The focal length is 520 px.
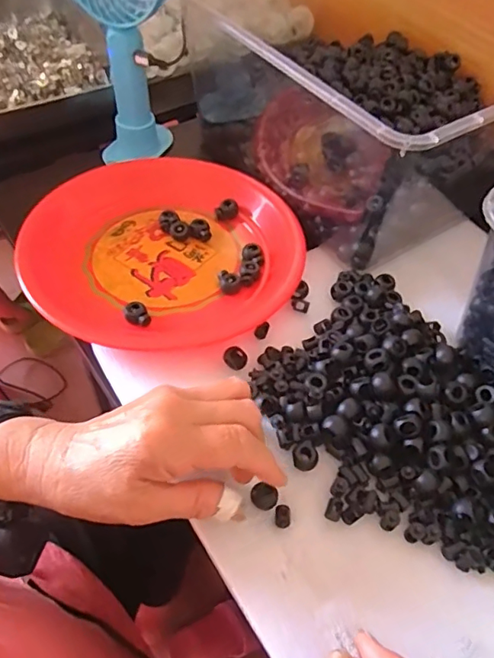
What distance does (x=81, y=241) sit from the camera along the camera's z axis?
0.455 m

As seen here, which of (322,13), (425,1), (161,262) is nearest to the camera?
(161,262)

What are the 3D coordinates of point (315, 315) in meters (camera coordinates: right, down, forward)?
(0.056, -0.010, 0.425)

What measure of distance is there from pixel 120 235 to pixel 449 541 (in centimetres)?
35.5

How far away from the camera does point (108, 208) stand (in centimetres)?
48.9

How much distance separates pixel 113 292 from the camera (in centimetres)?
42.5

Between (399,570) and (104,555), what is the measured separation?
54.5 centimetres

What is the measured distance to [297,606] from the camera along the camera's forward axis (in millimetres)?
298

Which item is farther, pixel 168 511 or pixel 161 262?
pixel 161 262

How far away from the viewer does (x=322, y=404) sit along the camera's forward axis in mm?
354

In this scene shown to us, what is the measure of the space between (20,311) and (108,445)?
111.6cm

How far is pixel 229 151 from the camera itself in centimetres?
52.3

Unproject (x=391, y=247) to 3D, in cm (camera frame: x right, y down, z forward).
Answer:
(12.4, -7.0, 45.5)

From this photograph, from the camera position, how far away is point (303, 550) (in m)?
0.317

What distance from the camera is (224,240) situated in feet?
1.580

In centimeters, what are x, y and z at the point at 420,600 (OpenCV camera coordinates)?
(10.4, 16.3, 30.4)

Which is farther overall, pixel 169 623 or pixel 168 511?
pixel 169 623

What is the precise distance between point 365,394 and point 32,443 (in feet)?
0.709

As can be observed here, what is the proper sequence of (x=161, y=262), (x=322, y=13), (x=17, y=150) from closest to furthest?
(x=161, y=262) → (x=17, y=150) → (x=322, y=13)

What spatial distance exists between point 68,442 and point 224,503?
0.310 feet

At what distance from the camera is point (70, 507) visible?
0.909ft

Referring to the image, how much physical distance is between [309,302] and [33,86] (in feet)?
1.259

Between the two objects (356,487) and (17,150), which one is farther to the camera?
(17,150)
